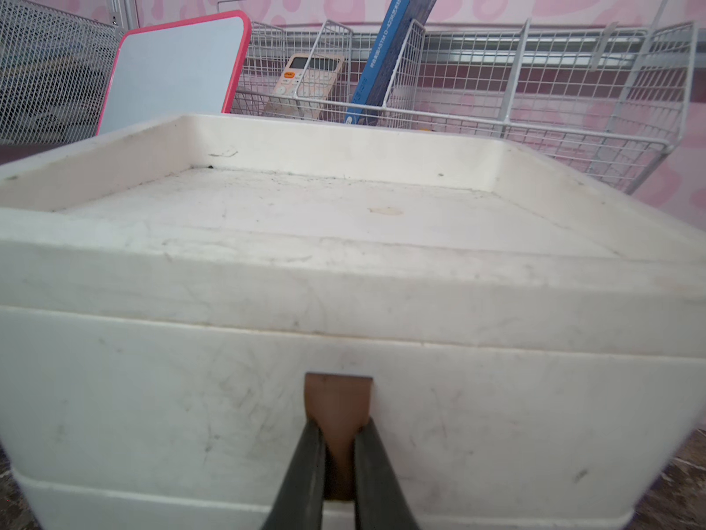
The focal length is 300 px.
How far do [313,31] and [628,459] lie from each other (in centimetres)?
50.1

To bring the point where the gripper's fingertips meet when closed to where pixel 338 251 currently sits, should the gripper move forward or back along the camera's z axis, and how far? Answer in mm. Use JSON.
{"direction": "back", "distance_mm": 17}

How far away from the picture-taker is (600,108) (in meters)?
0.366

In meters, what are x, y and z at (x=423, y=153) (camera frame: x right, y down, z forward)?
(0.060, -0.090, 0.261)

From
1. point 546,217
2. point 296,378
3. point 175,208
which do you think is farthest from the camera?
point 546,217

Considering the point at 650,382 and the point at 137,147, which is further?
the point at 137,147

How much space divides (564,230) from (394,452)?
0.147 metres

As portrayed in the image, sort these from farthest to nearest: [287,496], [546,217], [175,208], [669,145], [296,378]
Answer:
[669,145]
[546,217]
[175,208]
[296,378]
[287,496]

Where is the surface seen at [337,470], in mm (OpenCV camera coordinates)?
(-5, 54, 83)

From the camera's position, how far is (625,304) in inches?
3.23

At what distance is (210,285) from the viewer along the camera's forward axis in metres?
0.076

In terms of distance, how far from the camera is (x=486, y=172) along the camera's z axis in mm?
265

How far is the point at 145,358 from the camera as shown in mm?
84

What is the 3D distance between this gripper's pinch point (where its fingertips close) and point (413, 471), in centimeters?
3.3

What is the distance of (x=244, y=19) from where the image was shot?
0.276 m

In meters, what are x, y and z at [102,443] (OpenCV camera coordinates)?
(-0.086, 0.057, 0.096)

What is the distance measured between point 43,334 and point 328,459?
3.51 inches

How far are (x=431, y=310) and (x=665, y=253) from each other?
10.6 cm

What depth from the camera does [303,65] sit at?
1.361ft

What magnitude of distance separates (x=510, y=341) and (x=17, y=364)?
146mm

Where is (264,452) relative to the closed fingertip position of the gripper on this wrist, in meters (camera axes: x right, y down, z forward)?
(-0.025, 0.008, 0.004)

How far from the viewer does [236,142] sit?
0.785 ft

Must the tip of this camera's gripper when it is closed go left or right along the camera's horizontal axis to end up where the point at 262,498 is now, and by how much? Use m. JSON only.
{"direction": "left", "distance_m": 0.028}

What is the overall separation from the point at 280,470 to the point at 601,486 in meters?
0.117

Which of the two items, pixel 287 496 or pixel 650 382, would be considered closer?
pixel 287 496

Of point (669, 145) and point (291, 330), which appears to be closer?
point (291, 330)

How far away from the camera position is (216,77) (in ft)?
0.929
